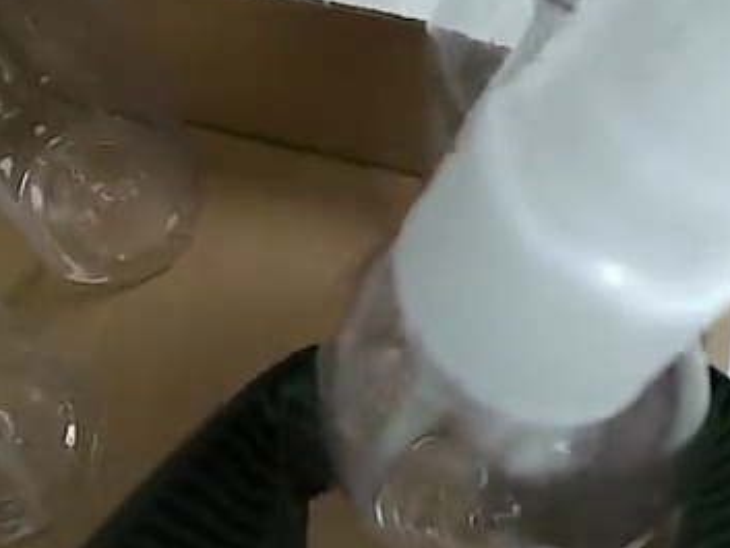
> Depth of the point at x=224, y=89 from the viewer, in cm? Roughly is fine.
20
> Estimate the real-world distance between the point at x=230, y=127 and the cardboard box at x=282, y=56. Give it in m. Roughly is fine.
0.03
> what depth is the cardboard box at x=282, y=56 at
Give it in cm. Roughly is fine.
18
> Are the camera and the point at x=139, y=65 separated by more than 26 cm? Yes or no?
No.
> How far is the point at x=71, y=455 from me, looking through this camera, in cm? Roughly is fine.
18
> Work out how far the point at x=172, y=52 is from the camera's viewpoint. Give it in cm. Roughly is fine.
19
